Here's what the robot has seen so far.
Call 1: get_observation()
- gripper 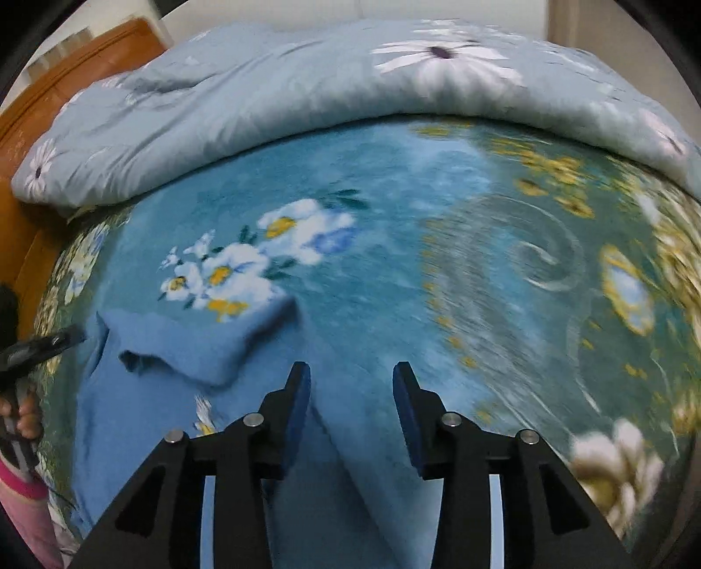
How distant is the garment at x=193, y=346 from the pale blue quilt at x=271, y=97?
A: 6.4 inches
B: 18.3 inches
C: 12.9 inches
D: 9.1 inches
C

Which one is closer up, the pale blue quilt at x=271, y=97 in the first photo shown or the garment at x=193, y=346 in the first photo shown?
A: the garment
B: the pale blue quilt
A

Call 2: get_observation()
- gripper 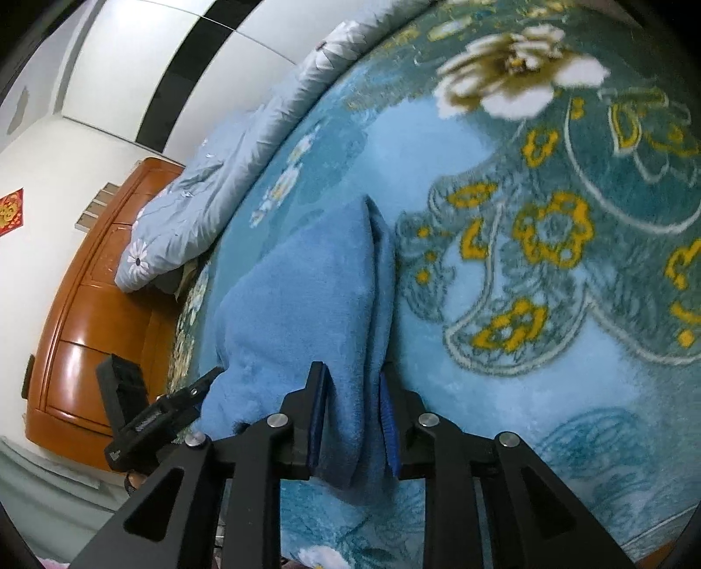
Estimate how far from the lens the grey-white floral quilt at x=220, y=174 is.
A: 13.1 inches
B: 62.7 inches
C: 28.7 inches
C

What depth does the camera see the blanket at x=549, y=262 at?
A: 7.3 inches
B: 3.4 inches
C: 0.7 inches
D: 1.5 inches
B

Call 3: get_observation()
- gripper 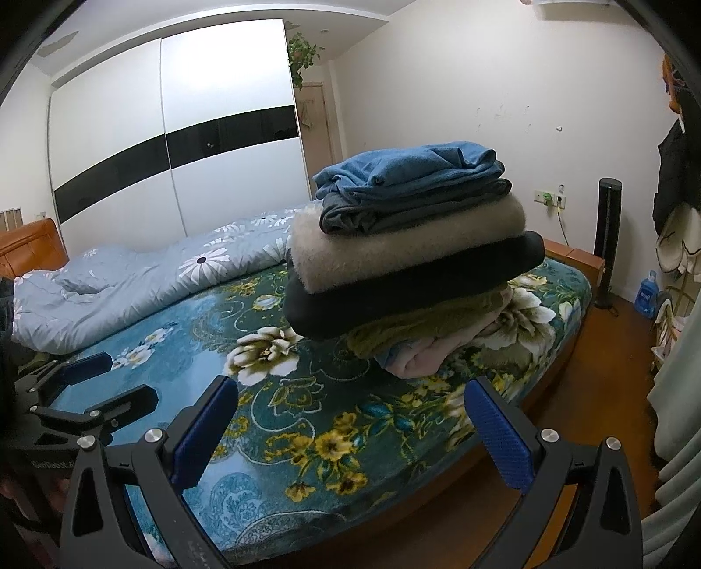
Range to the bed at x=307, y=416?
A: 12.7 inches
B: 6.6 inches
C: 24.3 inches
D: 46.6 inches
A

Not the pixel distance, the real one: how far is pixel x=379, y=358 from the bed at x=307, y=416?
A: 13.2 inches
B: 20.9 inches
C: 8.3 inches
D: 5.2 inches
D

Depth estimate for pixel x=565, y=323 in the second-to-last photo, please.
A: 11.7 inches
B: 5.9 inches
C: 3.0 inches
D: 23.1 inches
C

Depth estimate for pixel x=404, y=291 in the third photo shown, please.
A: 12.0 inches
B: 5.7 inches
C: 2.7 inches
A

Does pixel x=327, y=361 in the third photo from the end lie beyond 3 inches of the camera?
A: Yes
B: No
A

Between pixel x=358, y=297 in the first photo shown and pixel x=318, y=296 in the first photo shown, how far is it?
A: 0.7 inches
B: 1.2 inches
B

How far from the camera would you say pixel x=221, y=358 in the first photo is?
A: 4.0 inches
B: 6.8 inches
B

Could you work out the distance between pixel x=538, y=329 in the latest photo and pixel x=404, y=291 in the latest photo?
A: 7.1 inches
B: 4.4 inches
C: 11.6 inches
C

